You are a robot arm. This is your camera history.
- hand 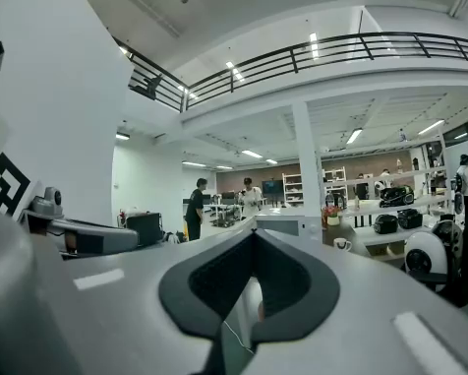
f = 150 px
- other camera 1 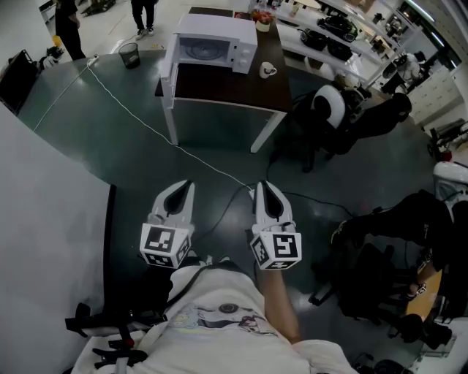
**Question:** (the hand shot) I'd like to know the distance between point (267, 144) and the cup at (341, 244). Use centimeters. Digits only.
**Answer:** 416

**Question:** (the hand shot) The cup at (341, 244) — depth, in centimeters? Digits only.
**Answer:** 67

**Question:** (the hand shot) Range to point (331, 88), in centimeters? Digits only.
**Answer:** 140

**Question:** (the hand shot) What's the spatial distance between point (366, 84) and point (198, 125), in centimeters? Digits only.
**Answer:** 278

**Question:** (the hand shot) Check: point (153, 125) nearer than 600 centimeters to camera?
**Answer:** yes

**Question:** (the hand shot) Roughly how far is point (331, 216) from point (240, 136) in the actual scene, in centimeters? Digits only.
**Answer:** 311

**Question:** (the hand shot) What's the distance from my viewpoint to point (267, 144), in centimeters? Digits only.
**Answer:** 444

